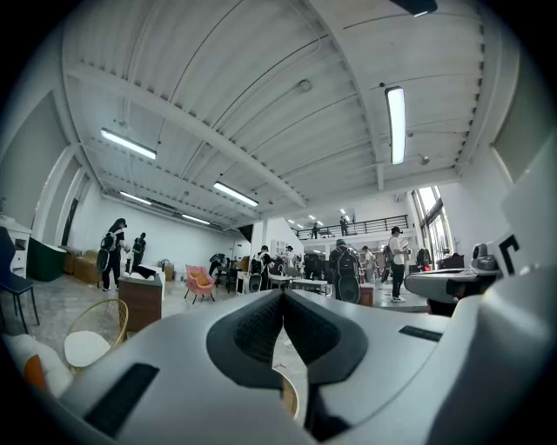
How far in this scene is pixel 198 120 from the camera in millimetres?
1386

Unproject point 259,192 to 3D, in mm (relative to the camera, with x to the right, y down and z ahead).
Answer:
(-480, -815, 3325)

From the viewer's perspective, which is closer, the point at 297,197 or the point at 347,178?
the point at 347,178

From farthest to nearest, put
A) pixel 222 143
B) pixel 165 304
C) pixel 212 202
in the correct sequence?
pixel 212 202
pixel 165 304
pixel 222 143

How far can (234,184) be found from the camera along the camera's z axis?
302.3 centimetres

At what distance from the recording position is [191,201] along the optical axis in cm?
399.5

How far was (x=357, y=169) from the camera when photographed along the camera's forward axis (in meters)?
2.052

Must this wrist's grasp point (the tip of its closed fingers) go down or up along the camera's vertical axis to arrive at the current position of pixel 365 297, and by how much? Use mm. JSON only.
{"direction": "down", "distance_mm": 1216}

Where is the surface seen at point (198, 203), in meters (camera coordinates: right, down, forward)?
(-2.776, -0.707, 4.168)

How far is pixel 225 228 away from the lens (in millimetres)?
5599

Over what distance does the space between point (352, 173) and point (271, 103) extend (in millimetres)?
1906

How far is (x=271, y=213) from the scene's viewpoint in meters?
4.287

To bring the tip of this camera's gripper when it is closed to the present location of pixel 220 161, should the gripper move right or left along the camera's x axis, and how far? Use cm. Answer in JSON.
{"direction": "left", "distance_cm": 110.8}

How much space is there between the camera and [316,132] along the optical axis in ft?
5.209

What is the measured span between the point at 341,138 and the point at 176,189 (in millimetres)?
4316

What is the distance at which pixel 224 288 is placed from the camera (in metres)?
4.315

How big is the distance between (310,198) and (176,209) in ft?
15.819

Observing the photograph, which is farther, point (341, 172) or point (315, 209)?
point (315, 209)

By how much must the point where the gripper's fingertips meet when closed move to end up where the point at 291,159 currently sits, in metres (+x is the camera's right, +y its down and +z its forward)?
(0.230, -1.184, 2.046)

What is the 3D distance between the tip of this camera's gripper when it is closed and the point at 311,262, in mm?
3474

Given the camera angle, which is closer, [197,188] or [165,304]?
[165,304]

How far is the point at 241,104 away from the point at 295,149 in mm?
1025

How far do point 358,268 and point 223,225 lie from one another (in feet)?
17.390

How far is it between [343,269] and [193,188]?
3863 millimetres

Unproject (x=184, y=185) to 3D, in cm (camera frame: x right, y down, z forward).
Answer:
(-243.7, -99.7, 290.9)

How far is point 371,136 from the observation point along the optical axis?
139.2 cm

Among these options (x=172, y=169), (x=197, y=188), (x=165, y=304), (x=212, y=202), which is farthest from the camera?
(x=212, y=202)
